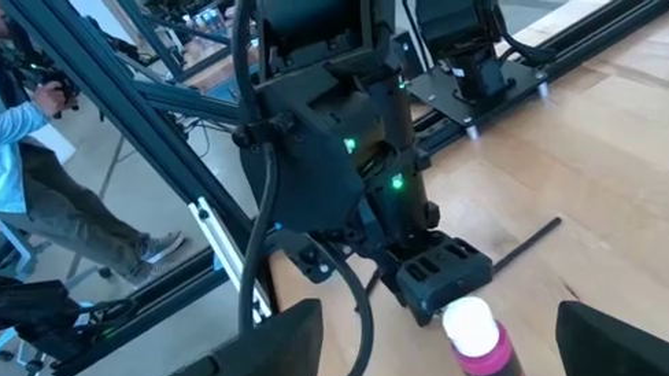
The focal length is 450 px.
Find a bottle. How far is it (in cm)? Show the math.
Pixel: (484, 354)
Edge pixels: (465, 370), (513, 350)
Span in pixels = sqrt((513 - 465)**2 + (370 - 350)**2) = 52 px
Actual span ~ 3.0 cm
Depth = focal length * actual span / span in pixels = 450 * 3.0 / 52 = 26.0 cm
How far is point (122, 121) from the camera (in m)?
0.43
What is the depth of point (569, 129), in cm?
49.0
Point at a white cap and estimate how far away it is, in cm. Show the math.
Pixel: (469, 323)
Edge pixels: (458, 301), (484, 354)
Span in pixels = sqrt((484 - 458)**2 + (354 - 301)**2) = 59 px
Actual span ~ 3.2 cm
Depth = focal length * actual span / span in pixels = 450 * 3.2 / 59 = 24.4 cm
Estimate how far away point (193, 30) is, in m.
1.67
